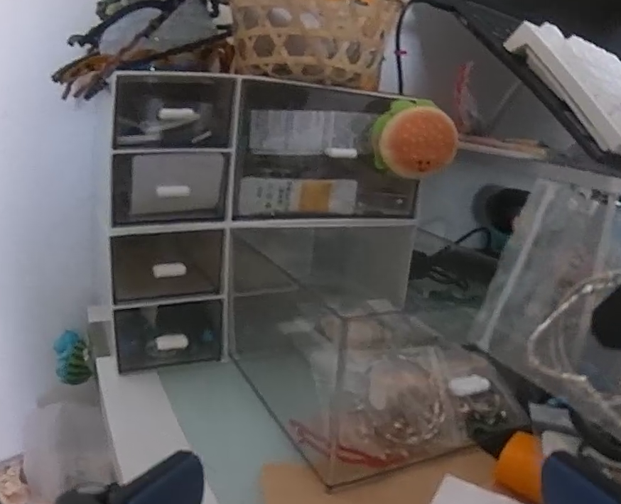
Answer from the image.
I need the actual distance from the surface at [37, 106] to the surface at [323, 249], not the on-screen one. Around 27.0 centimetres
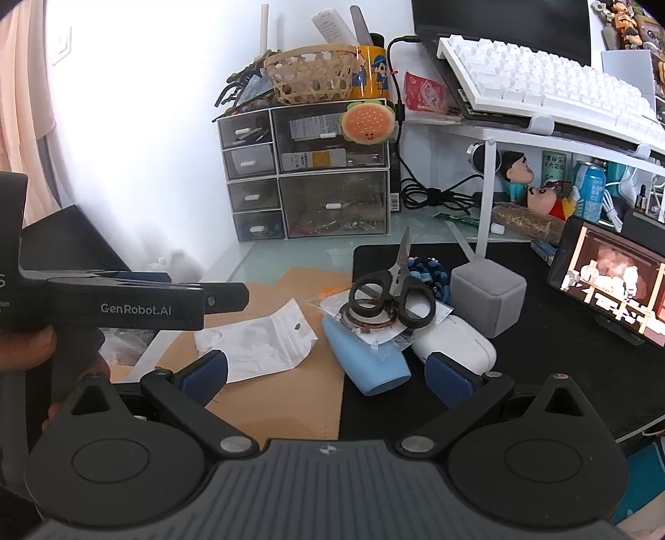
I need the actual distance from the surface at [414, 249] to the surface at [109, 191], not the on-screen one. Around 69.6 centimetres
